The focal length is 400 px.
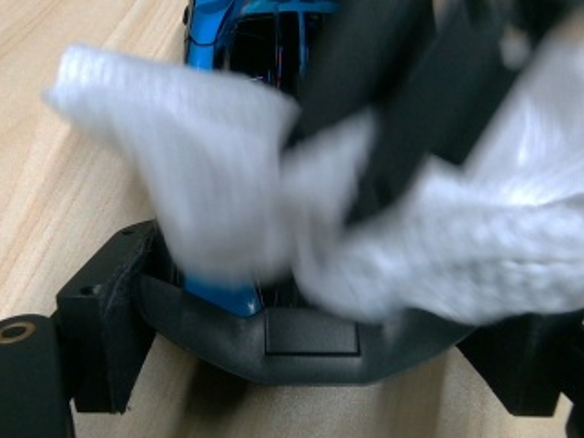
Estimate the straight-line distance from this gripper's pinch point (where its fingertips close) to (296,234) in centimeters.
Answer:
5.5

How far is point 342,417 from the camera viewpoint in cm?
9.7

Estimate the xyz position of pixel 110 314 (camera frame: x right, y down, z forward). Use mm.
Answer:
(-29, 15, 62)

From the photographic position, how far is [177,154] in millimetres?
60

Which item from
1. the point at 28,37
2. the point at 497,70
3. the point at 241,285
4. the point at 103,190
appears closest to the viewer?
the point at 497,70

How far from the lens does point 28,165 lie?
0.117 meters

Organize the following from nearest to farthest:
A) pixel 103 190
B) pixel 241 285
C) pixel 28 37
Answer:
pixel 241 285 → pixel 103 190 → pixel 28 37

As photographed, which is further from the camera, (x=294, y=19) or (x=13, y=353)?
(x=294, y=19)

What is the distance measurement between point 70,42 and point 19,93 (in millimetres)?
27

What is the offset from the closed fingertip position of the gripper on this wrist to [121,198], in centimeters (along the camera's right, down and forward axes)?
(-5.2, -1.4, 0.1)

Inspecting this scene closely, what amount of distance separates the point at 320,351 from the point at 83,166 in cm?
9.6

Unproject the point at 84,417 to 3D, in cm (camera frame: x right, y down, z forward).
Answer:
(-4.5, 4.3, 8.3)

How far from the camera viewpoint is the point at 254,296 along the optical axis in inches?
2.78

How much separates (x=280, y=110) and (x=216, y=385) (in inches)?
2.77

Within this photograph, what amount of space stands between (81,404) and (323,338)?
42 millimetres

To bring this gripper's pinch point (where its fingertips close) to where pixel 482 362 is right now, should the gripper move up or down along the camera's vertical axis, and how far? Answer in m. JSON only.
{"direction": "down", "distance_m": 0.020}

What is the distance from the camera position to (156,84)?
0.206ft

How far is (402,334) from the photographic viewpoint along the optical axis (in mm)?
67

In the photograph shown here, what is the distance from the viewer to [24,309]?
100 millimetres

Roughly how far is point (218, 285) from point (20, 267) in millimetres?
71

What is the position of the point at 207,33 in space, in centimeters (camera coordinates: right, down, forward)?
(-2.1, -4.6, 9.8)

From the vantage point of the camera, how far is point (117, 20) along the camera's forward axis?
0.144m

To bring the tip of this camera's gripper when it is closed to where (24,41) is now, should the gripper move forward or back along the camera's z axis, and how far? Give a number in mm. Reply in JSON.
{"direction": "forward", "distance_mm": 23}

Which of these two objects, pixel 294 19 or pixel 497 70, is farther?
pixel 294 19

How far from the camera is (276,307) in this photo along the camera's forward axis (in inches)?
2.65

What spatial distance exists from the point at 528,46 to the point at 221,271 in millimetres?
52
